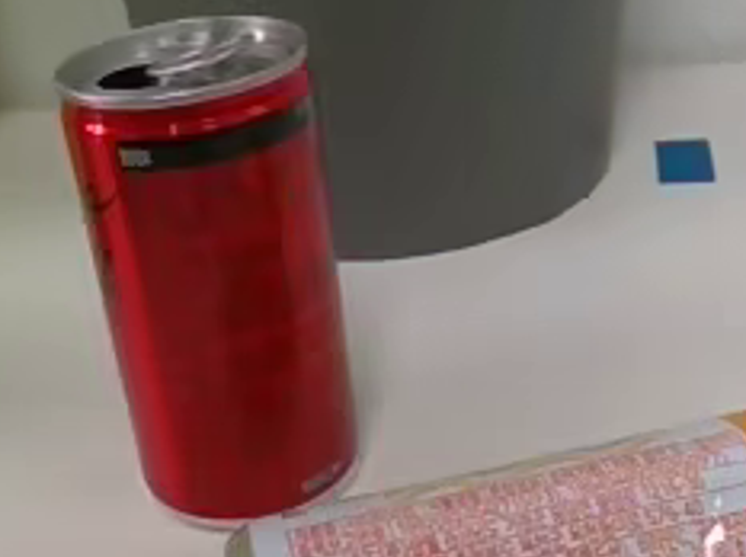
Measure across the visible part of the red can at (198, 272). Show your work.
True span ≈ 4.8 cm
Opposite edges: (105, 285), (330, 255)
Span in the image = √((330 - 105)² + (285 - 255)²) = 227 px
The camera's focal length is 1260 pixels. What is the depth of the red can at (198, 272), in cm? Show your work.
Depth = focal length × true span / span in the image = 1260 × 4.8 / 227 = 26.6 cm
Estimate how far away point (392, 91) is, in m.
0.373
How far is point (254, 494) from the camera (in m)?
0.281
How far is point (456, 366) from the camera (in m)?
0.339
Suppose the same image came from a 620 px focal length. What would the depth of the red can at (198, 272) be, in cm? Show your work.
Depth = focal length × true span / span in the image = 620 × 4.8 / 227 = 13.1 cm
